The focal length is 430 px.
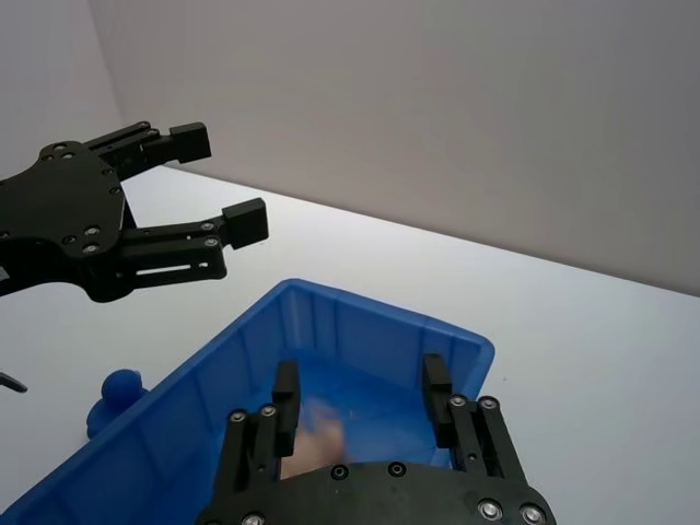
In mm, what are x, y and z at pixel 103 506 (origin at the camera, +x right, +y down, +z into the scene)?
(-139, 138, 242)

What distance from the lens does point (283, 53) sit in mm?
583

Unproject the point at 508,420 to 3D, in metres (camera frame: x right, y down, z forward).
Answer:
(0.123, 0.122, 0.331)

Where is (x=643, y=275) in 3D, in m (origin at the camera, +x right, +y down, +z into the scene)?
(0.334, 0.014, 0.483)

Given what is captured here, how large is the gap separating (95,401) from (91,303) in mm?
144

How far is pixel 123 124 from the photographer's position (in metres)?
0.825

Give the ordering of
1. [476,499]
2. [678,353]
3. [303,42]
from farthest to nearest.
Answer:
[303,42] > [678,353] > [476,499]

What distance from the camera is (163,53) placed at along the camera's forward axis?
68.9 centimetres

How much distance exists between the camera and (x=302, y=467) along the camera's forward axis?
299mm

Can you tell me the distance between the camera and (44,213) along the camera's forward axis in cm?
17.0

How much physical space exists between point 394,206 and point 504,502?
1.765ft

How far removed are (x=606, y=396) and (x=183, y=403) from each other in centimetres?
32.7

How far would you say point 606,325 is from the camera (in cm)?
42.2

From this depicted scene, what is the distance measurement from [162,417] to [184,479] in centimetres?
5.2

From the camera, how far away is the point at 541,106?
458 mm

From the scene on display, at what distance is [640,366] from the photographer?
1.231 ft

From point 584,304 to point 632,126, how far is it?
0.185 metres

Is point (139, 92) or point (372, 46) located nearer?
point (372, 46)

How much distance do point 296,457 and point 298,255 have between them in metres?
0.279

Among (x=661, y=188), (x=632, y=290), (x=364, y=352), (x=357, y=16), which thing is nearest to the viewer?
(x=364, y=352)

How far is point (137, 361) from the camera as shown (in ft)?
1.285

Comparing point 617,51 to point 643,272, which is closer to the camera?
point 617,51

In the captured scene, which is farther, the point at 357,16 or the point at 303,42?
the point at 303,42
